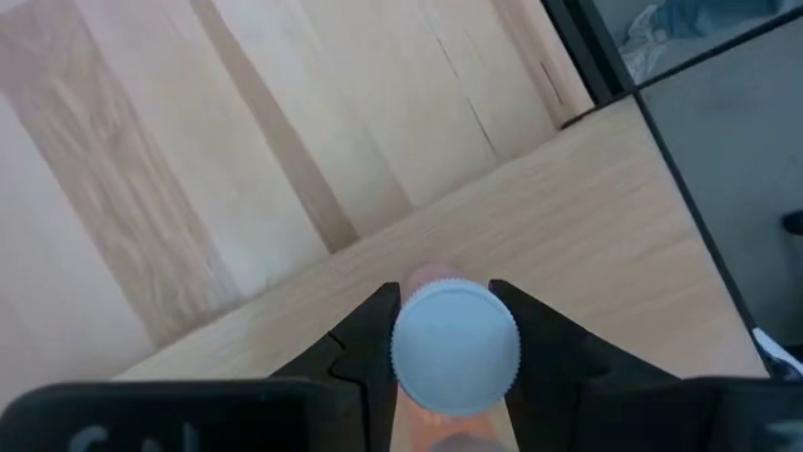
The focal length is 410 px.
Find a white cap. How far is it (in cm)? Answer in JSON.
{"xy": [456, 347], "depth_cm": 7.8}
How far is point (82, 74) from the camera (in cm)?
17.8
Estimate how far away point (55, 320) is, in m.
0.181
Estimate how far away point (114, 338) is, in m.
0.182
